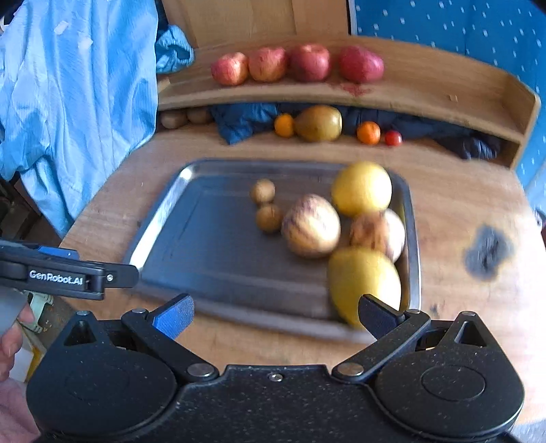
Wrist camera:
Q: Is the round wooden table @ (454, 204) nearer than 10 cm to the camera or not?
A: Nope
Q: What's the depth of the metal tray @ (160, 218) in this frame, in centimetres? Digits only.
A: 29.9
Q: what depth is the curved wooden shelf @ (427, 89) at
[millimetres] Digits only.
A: 302
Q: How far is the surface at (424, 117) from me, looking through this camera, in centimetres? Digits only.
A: 30.1
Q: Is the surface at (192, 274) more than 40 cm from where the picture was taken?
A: Nope
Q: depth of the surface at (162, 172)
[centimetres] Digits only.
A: 37.1
